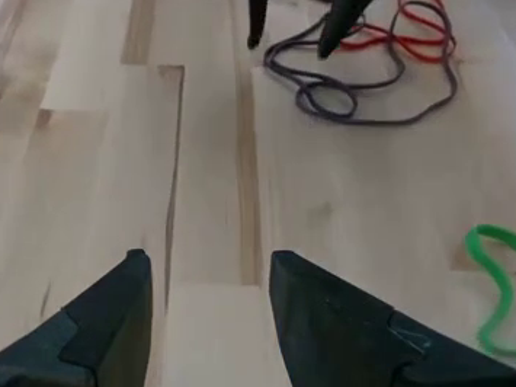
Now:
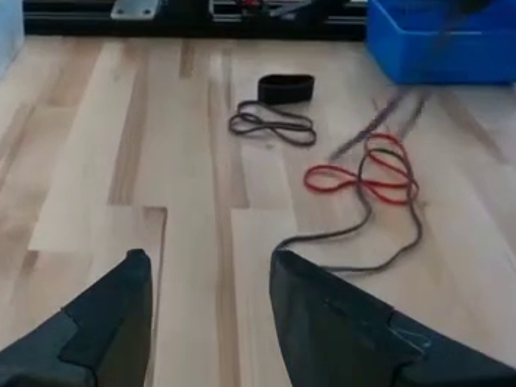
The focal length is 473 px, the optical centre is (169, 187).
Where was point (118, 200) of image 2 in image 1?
[132, 58]
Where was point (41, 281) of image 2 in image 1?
[56, 138]
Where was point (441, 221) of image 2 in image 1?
[476, 78]
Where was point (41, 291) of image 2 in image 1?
[56, 148]
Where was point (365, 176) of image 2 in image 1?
[398, 33]
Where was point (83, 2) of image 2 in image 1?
out of view
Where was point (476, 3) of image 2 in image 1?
moved
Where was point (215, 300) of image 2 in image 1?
[235, 155]
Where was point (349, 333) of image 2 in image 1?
on the gripper
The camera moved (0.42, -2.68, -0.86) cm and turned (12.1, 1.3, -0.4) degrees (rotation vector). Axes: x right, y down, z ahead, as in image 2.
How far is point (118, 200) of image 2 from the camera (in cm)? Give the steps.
Same point in image 1: (132, 58)
Lens distortion: small
Without the rotation = (132, 58) rotated by (-12.1, -1.3, 0.4) degrees = (123, 161)
Shift in y = 161 - 200 = -39 px
Pixels from centre = 161 - 187 = -26 px
Depth = (focal length * move down - pixels from centre * move ahead) / shift = (473 * (-2.68) - (-26) * (-0.86)) / (-39) = (-1267.64 - 22.36) / (-39) = -1290 / (-39) = 33.1 cm
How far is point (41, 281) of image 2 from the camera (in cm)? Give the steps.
Same point in image 1: (56, 138)
Lens distortion: small
Without the rotation = (56, 138) rotated by (-12.1, -1.3, 0.4) degrees = (45, 237)
Shift in y = 237 - 281 = -44 px
Pixels from centre = 237 - 187 = 50 px
Depth = (focal length * move down - pixels from centre * move ahead) / shift = (473 * (-2.68) - 50 * (-0.86)) / (-44) = (-1267.64 - (-43)) / (-44) = -1224.64 / (-44) = 27.8 cm
